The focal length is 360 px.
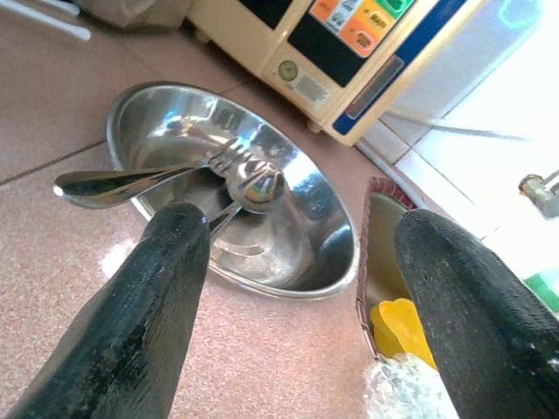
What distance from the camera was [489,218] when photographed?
55.4cm

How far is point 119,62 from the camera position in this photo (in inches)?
10.26

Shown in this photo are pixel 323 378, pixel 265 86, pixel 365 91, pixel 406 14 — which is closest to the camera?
pixel 323 378

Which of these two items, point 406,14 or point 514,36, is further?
point 514,36

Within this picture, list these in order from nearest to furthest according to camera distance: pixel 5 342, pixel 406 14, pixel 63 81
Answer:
pixel 5 342, pixel 63 81, pixel 406 14

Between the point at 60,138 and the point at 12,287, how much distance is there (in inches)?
3.48

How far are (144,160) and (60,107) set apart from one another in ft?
0.183

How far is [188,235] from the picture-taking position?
8.3 centimetres

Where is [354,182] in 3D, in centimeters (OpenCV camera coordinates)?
(8.1, -3.2, 39.9)

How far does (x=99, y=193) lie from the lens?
0.389 ft

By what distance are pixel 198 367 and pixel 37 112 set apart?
156mm

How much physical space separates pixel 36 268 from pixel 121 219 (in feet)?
0.148

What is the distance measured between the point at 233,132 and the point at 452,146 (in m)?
0.385

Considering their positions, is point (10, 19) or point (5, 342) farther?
point (10, 19)

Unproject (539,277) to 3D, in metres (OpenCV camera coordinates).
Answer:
(0.401, 0.104, 0.544)

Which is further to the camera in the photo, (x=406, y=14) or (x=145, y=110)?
(x=406, y=14)

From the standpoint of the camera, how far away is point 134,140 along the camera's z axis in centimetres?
19.3

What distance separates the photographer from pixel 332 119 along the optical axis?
1.202 feet

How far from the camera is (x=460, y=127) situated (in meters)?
0.494

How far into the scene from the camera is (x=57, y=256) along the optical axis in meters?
0.144

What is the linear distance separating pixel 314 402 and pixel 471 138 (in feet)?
1.523

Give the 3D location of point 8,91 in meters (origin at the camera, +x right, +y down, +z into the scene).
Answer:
(-0.143, -0.062, 0.182)

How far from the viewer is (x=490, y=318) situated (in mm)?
62
